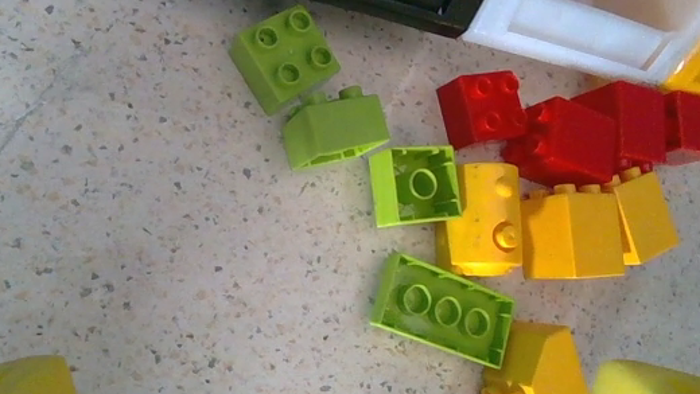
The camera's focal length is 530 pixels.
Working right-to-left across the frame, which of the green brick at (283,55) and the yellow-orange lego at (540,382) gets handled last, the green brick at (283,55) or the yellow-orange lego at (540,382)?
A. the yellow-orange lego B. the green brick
B

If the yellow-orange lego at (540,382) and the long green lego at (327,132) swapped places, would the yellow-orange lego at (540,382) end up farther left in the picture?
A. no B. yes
B

